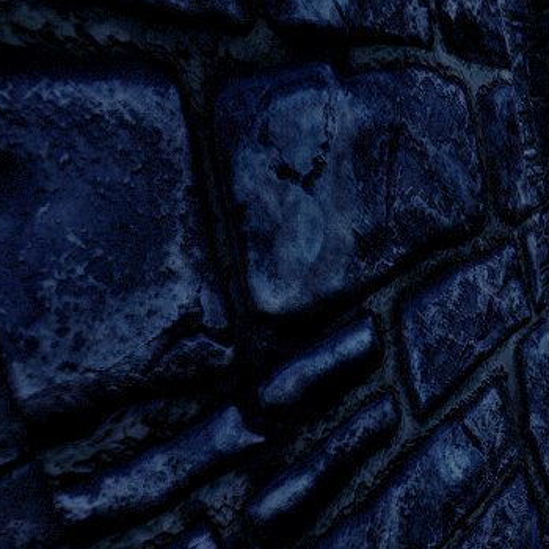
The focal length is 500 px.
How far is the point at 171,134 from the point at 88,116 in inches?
6.1

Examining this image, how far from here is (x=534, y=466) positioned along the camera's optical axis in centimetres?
209

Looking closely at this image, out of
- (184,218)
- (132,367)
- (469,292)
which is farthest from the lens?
(469,292)

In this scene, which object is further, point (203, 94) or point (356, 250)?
point (356, 250)

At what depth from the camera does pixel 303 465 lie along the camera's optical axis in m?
1.14

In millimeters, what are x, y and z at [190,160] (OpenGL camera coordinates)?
(-155, 216, -1016)

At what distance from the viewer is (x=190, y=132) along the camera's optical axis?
1023 mm

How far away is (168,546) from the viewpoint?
2.96ft

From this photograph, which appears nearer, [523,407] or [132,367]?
[132,367]

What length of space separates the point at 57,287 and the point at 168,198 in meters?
0.26

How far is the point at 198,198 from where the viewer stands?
3.34ft

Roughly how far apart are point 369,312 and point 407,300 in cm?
20

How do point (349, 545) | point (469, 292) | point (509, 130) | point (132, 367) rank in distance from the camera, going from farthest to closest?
point (509, 130), point (469, 292), point (349, 545), point (132, 367)

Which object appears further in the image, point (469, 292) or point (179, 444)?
point (469, 292)

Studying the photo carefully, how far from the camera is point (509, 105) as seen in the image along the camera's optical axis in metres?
2.16

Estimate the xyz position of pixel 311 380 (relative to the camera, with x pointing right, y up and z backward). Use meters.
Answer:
(0.09, -0.26, -1.18)

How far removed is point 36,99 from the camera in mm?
839

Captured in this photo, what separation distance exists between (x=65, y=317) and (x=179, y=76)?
51 cm

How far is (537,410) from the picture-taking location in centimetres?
216

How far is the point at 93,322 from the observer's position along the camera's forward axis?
2.81ft

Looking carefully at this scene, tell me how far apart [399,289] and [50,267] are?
965 mm

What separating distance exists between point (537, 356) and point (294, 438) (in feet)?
5.24

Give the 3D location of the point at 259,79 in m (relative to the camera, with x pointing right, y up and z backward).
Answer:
(-0.03, 0.43, -1.16)
